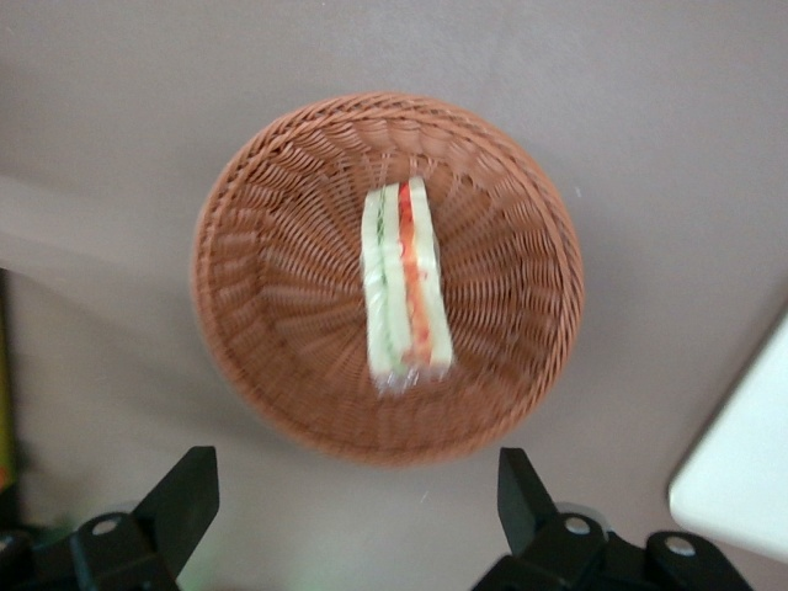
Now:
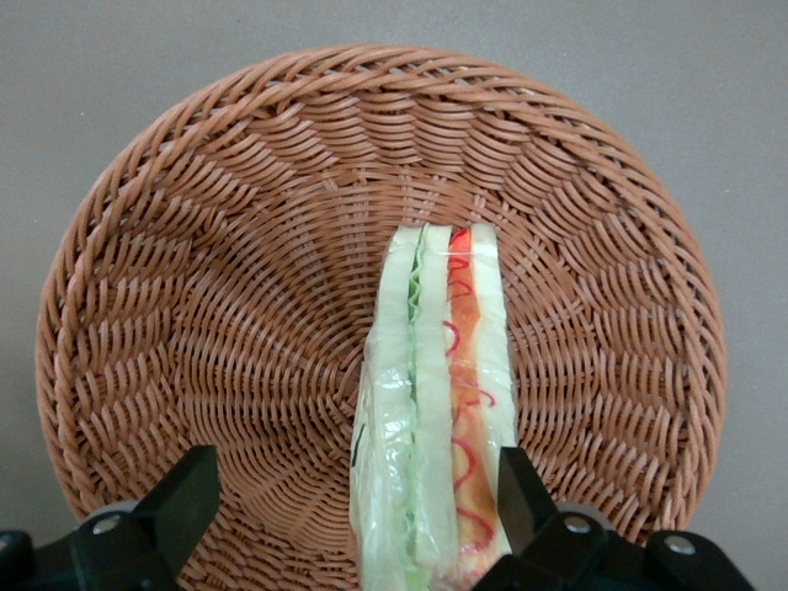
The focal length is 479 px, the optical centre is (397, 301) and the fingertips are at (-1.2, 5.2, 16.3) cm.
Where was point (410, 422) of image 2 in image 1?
[384, 294]
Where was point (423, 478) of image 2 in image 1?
[394, 317]
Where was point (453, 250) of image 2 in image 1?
[401, 197]
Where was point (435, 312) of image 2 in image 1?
[392, 235]
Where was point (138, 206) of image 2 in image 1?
[238, 194]
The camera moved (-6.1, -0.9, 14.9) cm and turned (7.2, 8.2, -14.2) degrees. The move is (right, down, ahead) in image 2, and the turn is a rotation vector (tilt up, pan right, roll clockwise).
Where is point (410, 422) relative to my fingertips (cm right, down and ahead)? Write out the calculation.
Same point in image 1: (384, 294)
Lens distortion: small
Corrected for the turn = (384, 294) rotated by (-7.2, -8.2, 14.2) degrees = (310, 343)
Shift in x = 310 − 410 = -100 px
Pixels from centre = 310 − 397 = -87 px
Depth = (focal length × move right − pixels from centre × move ahead) ÷ shift = (479 × (-6.1) − (-87) × 14.9) ÷ (-100) = (-2921.9 − (-1296.3)) ÷ (-100) = -1625.6 ÷ (-100) = 16.3 cm
Right of the camera = (x − centre x) × depth ÷ focal length = (410 − 397) × 16.3 ÷ 479 = 0.4 cm
Down from the camera = (y − centre y) × depth ÷ focal length = (422 − 301) × 16.3 ÷ 479 = 4.1 cm
Offset = (right, down, depth) − fingertips = (0.4, 4.1, 16.3) − (-1.2, 5.2, 16.3) = (1.6, -1.1, 0.0) cm
Would closing now pinch that exact spot? maybe
